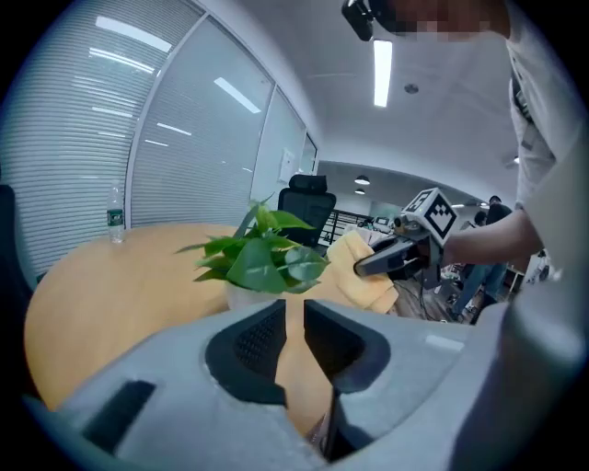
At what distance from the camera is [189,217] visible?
898 millimetres

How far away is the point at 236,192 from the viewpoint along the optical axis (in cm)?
128.1

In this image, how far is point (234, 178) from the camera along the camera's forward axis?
1205mm

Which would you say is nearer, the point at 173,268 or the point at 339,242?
the point at 339,242

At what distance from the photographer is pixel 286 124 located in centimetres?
167.2

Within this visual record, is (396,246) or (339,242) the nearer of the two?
(396,246)

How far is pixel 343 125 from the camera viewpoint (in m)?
2.840

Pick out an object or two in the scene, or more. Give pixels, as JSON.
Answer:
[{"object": "round white flower pot", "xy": [240, 296]}]

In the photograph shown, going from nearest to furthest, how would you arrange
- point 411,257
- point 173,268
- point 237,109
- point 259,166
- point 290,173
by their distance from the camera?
point 411,257
point 173,268
point 237,109
point 259,166
point 290,173

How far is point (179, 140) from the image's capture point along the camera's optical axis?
65.9 cm

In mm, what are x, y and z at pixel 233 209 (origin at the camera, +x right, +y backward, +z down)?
(-611, -1305, -237)

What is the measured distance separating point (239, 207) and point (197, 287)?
1.219 meters

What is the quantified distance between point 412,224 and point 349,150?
11.531 feet

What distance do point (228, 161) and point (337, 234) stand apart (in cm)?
306.2

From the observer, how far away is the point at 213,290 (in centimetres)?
28.6

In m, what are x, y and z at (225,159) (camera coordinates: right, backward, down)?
(-0.602, -1.047, -0.636)

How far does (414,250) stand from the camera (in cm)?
18.3

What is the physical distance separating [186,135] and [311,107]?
8.344 feet
